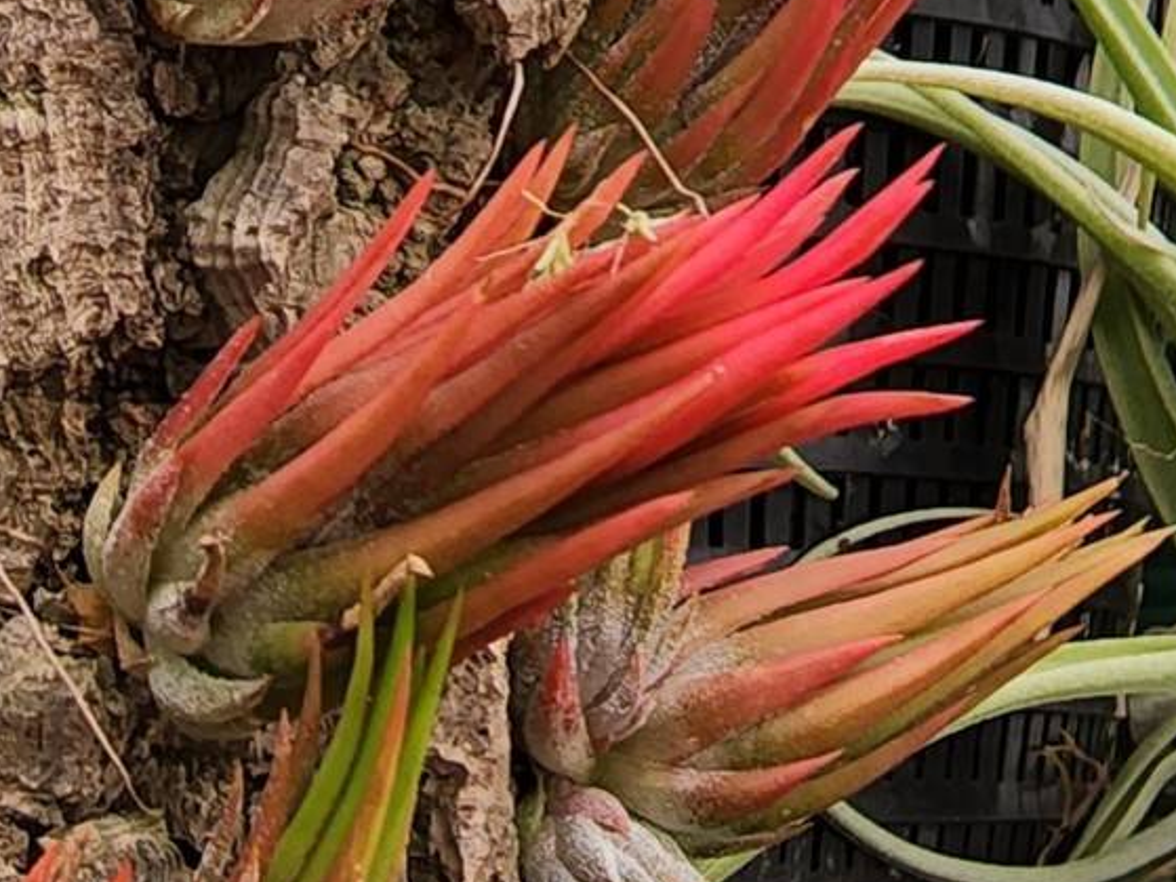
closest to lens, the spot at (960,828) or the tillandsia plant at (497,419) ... The tillandsia plant at (497,419)
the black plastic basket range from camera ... 46.7 centimetres
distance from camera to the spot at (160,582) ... 31.8 centimetres
